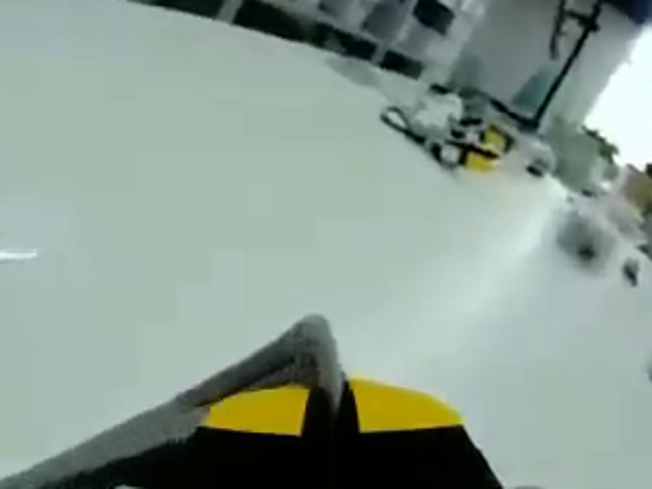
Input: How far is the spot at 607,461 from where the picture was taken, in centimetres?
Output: about 34.4 centimetres
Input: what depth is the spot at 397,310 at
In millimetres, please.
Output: about 389 millimetres
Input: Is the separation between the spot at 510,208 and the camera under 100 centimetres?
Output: yes
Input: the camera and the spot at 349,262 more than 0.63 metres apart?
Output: no
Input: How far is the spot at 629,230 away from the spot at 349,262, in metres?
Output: about 0.725 metres
